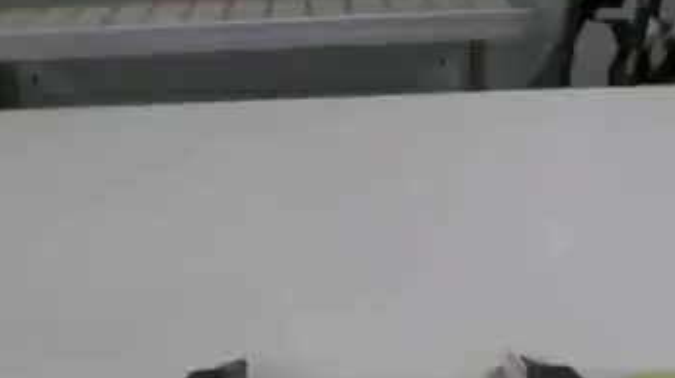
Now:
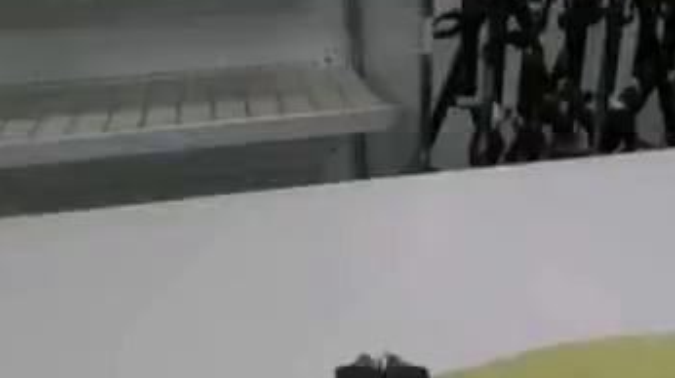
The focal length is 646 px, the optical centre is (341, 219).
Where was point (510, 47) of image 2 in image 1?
out of view
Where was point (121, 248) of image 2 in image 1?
[170, 160]
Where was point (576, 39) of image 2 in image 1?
out of view
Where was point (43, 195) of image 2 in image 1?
[124, 95]
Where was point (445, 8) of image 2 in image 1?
out of view
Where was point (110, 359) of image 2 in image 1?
[122, 326]
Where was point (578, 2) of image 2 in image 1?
out of view
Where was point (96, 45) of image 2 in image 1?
out of view
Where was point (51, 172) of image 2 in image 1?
[133, 70]
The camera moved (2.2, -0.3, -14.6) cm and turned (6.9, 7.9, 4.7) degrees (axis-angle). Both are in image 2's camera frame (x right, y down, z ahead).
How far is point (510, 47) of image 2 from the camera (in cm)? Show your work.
Match in image 1: out of view, so can't triangulate
Estimated depth ≈ 117.5 cm
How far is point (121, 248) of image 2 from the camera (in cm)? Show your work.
Match in image 1: (170, 160)
Lens distortion: small
With the camera's turn undone = (170, 160) rotated by (-6.9, -7.9, -4.7) degrees = (70, 256)
Disparity in x = 70 - 121 = -51 px
Pixels from centre = 70 - 341 = -271 px
Depth = (focal length × move right - pixels from centre × move ahead) / disparity = (646 × 2.2 - (-271) × (-14.6)) / (-51) = (1421.2 - 3956.6) / (-51) = -2535.4 / (-51) = 49.7 cm
